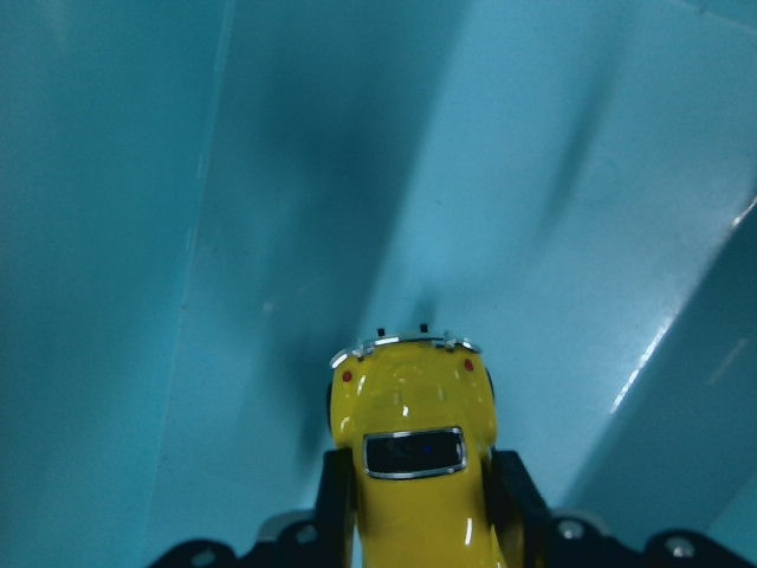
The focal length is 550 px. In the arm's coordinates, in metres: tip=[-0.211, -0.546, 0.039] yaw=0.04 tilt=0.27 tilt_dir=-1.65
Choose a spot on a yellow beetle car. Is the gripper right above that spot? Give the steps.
Yellow beetle car: pixel (411, 397)
Going straight down, the gripper lands at: (421, 482)
Gap right in the picture ≈ -0.004 m
Gap up in the picture ≈ 0.036 m
Picture right, in the arm's axes = (cos(yaw), sin(yaw)) = (cos(0.04), sin(0.04)) = (0.999, 0.040)
Picture up, in the arm's axes = (-sin(yaw), cos(yaw)) = (-0.040, 0.999)
Move = gap right * picture right + gap up * picture up = -0.004 * (0.999, 0.040) + 0.036 * (-0.040, 0.999) = (-0.005, 0.036) m
Goal = tip + move = (-0.211, -0.546) + (-0.005, 0.036) = (-0.216, -0.510) m
Length of the move = sqrt((-0.005)^2 + 0.036^2) = 0.036 m
Lined up (within 0.02 m)? 0.036 >= 0.02, so no
